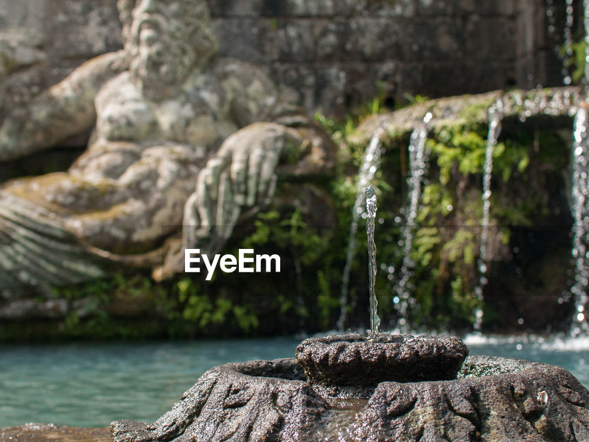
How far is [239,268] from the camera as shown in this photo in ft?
19.3

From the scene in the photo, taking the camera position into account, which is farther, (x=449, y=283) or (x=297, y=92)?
(x=297, y=92)

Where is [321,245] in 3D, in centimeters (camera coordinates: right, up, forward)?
(20, -18, 593)

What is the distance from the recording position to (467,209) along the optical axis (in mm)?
5910

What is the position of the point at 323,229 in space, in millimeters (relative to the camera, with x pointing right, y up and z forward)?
(212, -68, 5970)

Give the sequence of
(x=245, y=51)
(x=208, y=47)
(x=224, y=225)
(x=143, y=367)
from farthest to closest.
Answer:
(x=245, y=51), (x=208, y=47), (x=224, y=225), (x=143, y=367)

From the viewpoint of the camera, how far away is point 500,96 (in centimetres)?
576

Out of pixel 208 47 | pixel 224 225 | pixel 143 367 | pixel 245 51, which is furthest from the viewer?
pixel 245 51

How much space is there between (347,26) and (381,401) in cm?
641

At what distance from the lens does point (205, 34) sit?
6407 millimetres

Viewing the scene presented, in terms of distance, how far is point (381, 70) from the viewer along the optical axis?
7.76 metres

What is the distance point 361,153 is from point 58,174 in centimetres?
235

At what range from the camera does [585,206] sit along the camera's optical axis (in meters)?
5.94

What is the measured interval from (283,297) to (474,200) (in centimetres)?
157

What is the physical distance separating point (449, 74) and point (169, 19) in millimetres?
2946

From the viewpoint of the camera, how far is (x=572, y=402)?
1.80 m

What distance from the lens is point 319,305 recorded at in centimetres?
597

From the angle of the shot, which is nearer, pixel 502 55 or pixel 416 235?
pixel 416 235

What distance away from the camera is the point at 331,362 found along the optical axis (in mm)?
1898

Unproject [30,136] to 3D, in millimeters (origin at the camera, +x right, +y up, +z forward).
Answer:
(-2236, 711, 6826)

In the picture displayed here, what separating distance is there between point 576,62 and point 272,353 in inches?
175

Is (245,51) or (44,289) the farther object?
(245,51)

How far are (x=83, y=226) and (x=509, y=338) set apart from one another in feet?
10.1
